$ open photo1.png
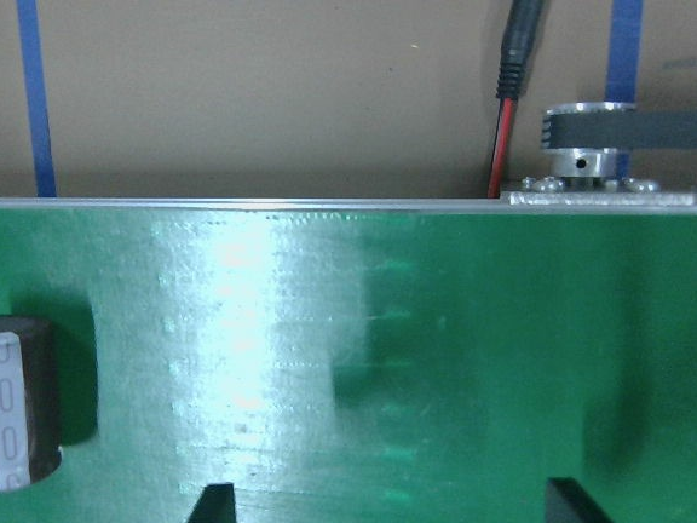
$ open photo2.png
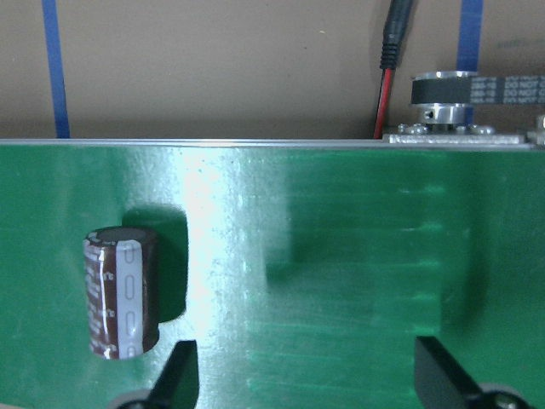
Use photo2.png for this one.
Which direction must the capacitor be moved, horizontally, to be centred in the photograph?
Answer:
right
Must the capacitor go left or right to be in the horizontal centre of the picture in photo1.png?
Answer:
right
